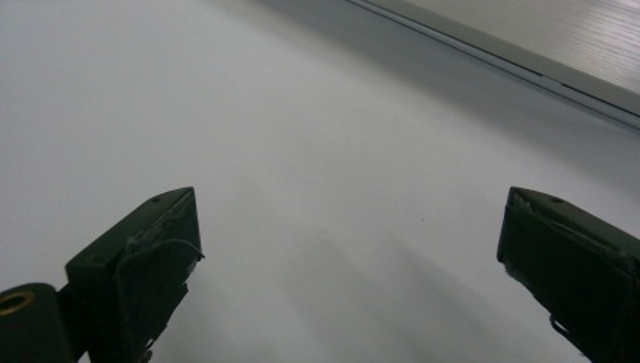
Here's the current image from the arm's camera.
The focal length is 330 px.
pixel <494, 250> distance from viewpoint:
12.8 cm
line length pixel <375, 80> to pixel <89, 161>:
15.5 cm
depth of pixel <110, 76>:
19.8 cm
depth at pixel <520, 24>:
17.7 cm
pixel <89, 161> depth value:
16.4 cm
